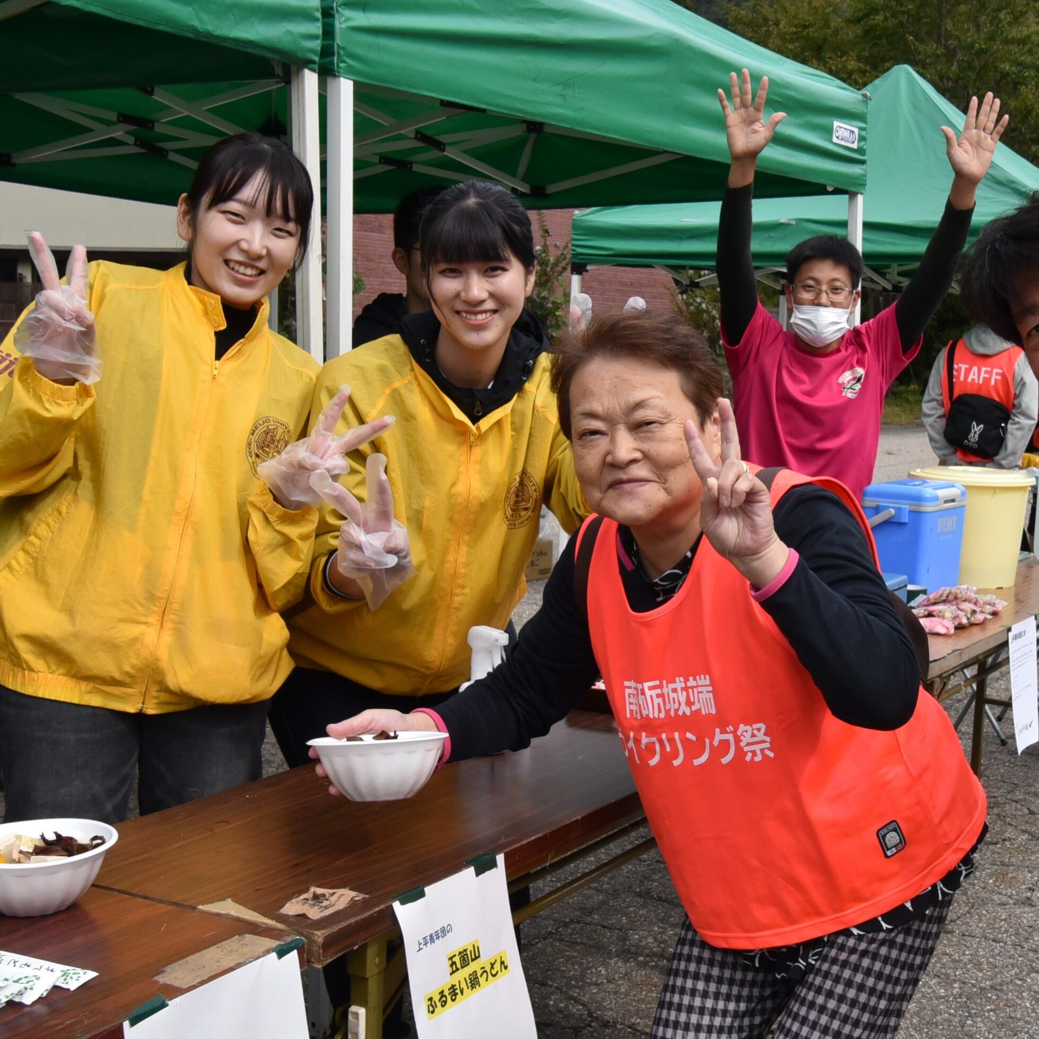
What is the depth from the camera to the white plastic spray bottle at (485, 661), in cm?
230.5
